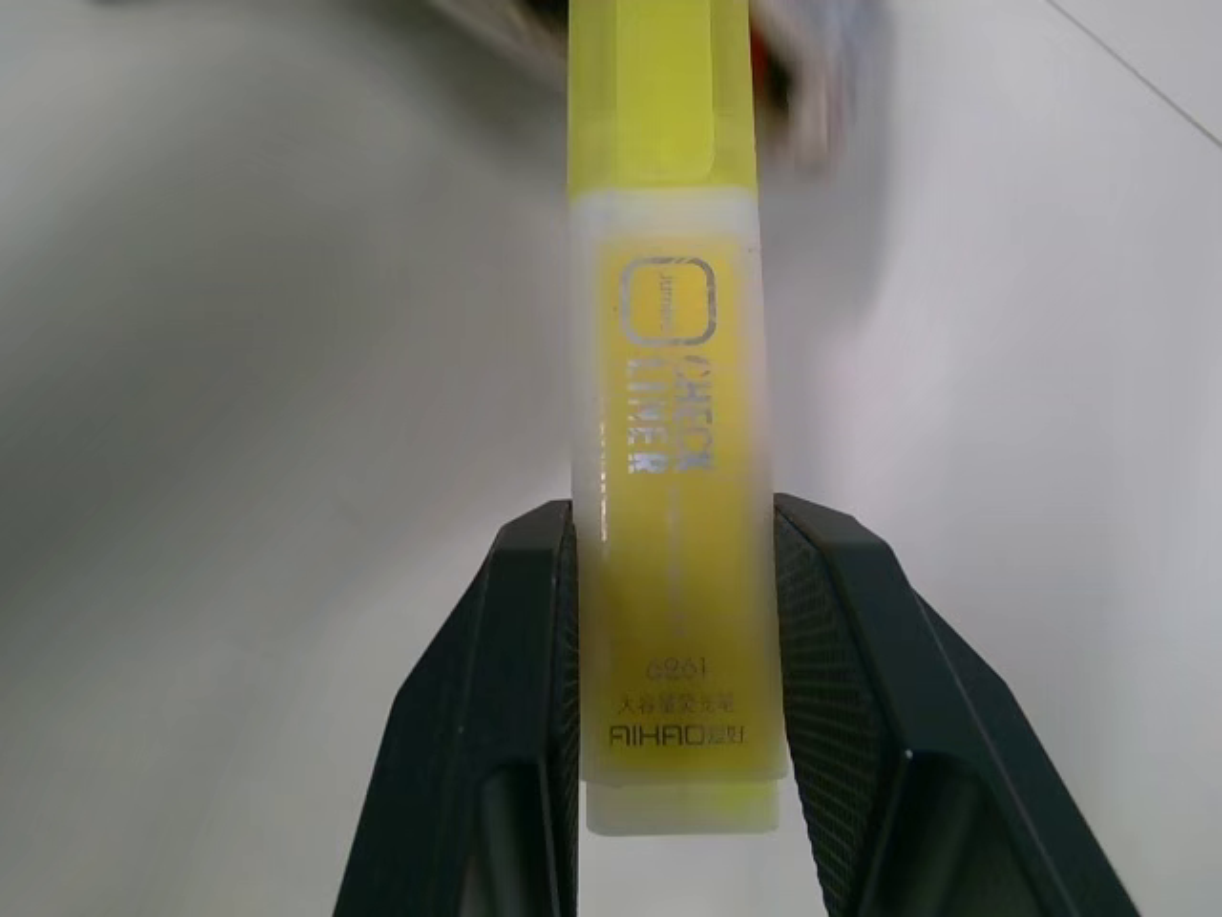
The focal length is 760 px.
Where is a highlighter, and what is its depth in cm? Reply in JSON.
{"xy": [669, 438], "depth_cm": 8.7}
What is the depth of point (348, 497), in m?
0.15
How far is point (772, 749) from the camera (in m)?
0.08
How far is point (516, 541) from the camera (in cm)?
7.9
